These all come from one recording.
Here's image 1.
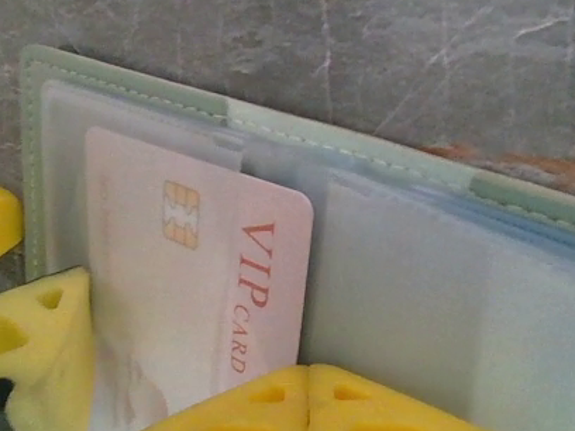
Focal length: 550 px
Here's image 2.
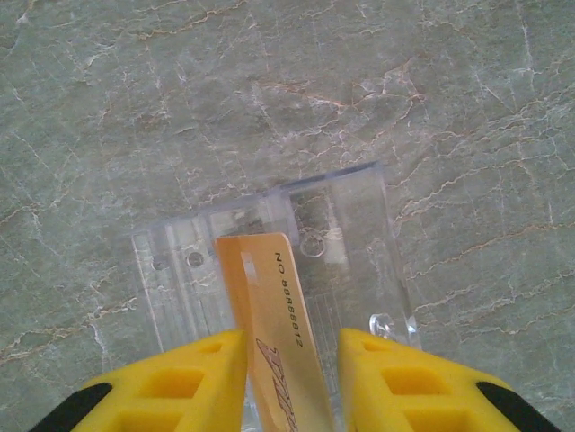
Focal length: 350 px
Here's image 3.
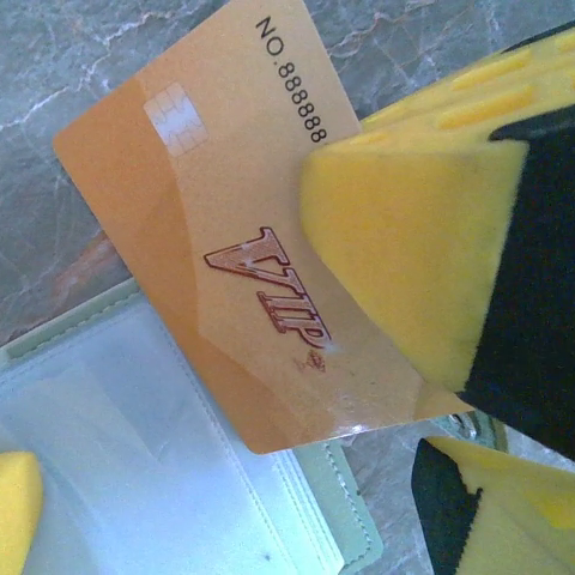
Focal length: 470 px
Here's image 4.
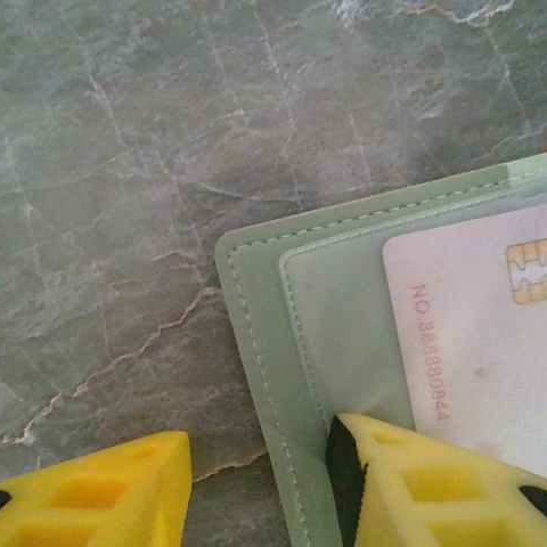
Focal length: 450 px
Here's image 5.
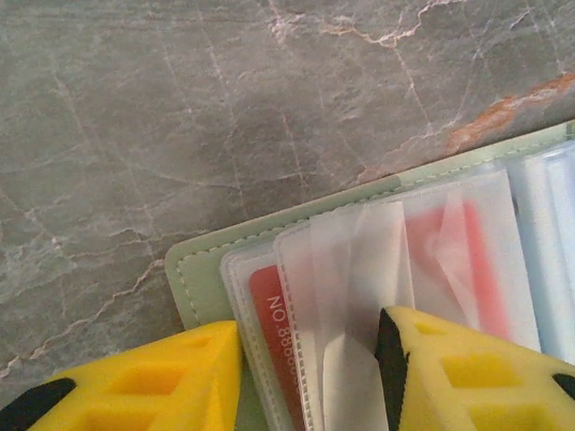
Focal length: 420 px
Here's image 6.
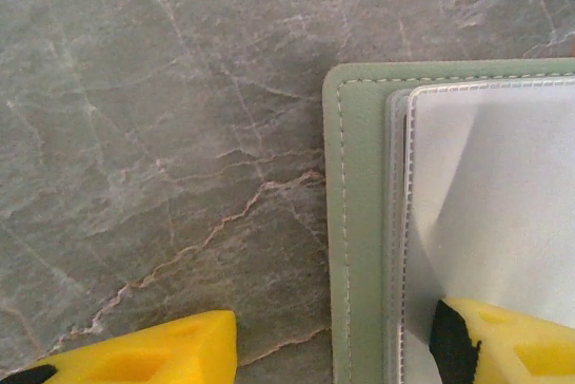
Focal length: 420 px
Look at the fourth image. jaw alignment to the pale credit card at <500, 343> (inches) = 1.8 right, 0.9 up
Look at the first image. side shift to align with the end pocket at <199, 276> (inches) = 0.8 left
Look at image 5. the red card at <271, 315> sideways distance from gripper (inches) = 0.4 left
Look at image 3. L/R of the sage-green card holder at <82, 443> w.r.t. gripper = left
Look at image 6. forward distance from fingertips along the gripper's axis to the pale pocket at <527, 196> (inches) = 0.5
